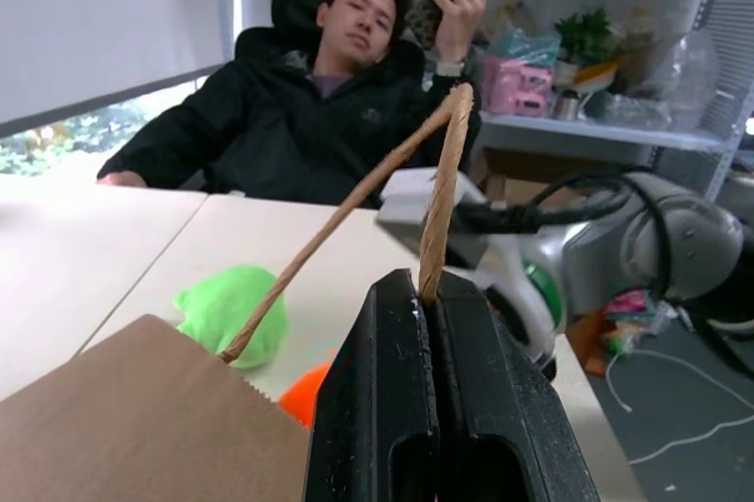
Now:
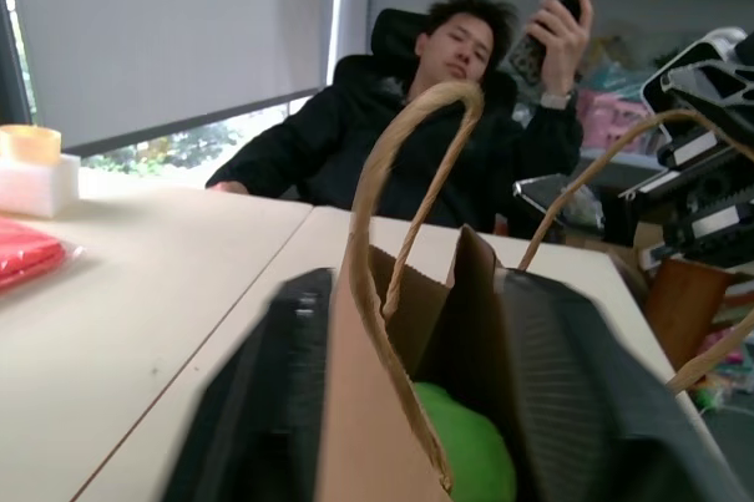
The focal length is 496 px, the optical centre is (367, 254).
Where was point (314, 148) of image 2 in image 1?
[217, 130]
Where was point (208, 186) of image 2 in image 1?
[98, 178]
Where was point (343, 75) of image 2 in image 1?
[243, 49]
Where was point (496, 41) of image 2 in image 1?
[398, 9]
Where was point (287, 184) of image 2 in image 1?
[192, 169]
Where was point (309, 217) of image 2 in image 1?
[203, 207]
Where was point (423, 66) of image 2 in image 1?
[325, 37]
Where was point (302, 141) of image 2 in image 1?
[204, 122]
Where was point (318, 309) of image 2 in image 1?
on the gripper
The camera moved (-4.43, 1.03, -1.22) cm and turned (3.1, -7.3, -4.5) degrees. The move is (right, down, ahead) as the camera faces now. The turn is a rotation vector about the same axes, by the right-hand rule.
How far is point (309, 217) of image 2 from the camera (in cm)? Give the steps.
Same point in image 1: (203, 207)
Lens distortion: small
Corrected for the turn = (203, 207) rotated by (-3.1, 7.3, 4.5) degrees = (274, 225)
Parallax in x = 274 - 309 = -35 px
Pixels from centre = 274 - 367 = -93 px
Depth = (focal length × move right - pixels from centre × move ahead) / parallax = (496 × (-4.43) - (-93) × (-1.22)) / (-35) = (-2197.28 - 113.46) / (-35) = -2310.74 / (-35) = 66.0 cm
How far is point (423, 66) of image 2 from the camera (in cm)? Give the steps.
Same point in image 1: (325, 37)
Lens distortion: small
Corrected for the turn = (325, 37) rotated by (-3.1, 7.3, 4.5) degrees = (404, 68)
Parallax in x = 404 - 423 = -19 px
Pixels from centre = 404 - 367 = 37 px
Depth = (focal length × move right - pixels from centre × move ahead) / parallax = (496 × (-4.43) - 37 × (-1.22)) / (-19) = (-2197.28 - (-45.14)) / (-19) = -2152.14 / (-19) = 113.3 cm
